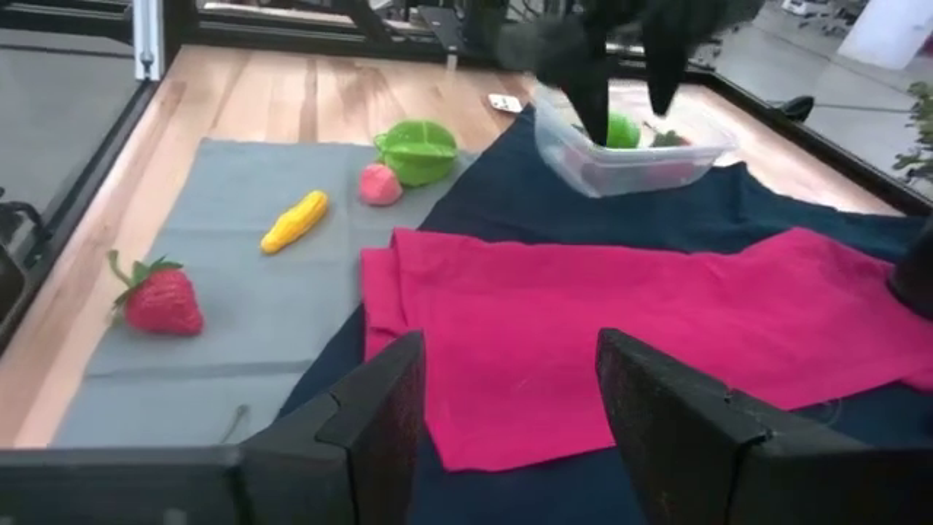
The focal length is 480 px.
Measured from the gripper fingertips, where does the produce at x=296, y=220 sit? Use inches and the camera axes x right, y up, z forward, and give x, y, z.
Answer:
(-4.7, 1.9, 7.6)
If the gripper had to move its fingertip point to the tupperware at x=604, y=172, what x, y, z displacement in inches along the camera axes (x right, y up, z forward) would that be?
Answer:
(3.9, 3.7, 10.6)
